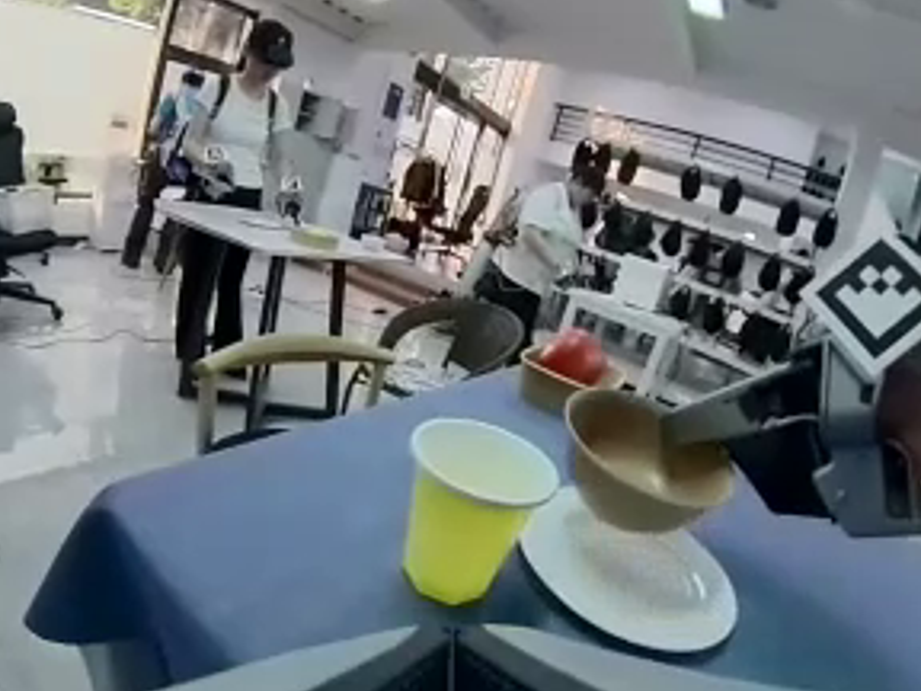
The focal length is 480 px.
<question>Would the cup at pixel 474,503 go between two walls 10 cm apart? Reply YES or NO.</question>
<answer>YES</answer>
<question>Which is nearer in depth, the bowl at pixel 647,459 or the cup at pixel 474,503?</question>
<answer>the cup</answer>
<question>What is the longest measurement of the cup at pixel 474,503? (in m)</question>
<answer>around 0.093 m</answer>
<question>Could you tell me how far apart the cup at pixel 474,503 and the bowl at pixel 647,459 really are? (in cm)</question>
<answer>around 16.6 cm</answer>
